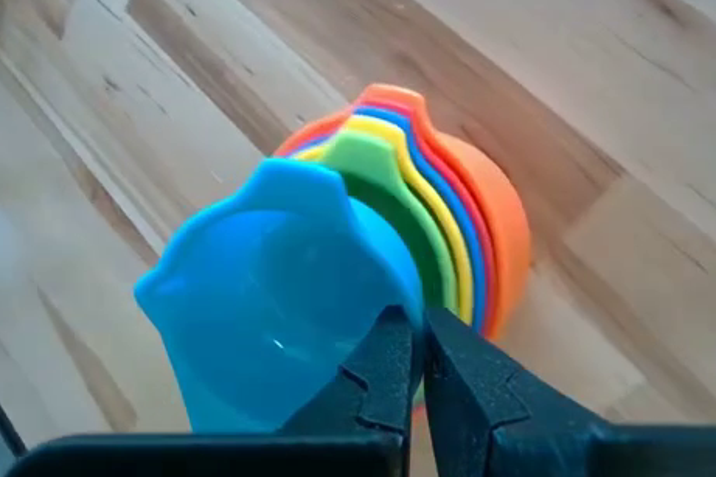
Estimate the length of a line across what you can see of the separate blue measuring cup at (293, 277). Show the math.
Actual size ≈ 5.9 cm
Opposite edges: (171, 360), (381, 219)
Apparent size = √((381 - 171)² + (360 - 219)²) = 253 px
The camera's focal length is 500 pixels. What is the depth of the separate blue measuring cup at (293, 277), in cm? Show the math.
Distance = focal length × actual size / apparent size = 500 × 5.9 / 253 = 11.7 cm
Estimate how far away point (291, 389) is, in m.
0.119
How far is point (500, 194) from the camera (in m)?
0.147
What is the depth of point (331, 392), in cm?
6.7
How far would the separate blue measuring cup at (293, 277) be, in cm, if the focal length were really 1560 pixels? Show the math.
Distance = focal length × actual size / apparent size = 1560 × 5.9 / 253 = 36.4 cm
